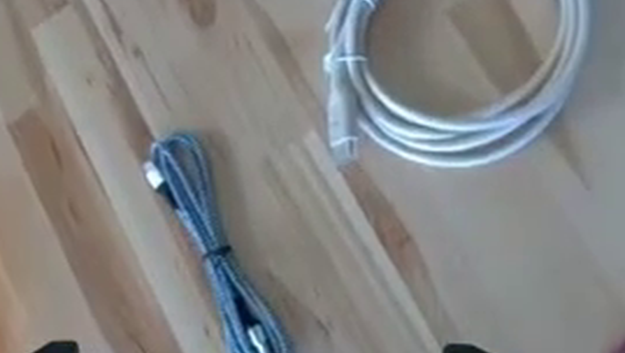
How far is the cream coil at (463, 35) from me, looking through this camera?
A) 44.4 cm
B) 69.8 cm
A
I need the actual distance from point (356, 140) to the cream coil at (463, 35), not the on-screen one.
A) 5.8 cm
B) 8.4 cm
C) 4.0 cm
B
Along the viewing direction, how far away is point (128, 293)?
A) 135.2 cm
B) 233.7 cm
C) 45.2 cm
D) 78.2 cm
C
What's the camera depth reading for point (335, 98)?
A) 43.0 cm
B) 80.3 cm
A
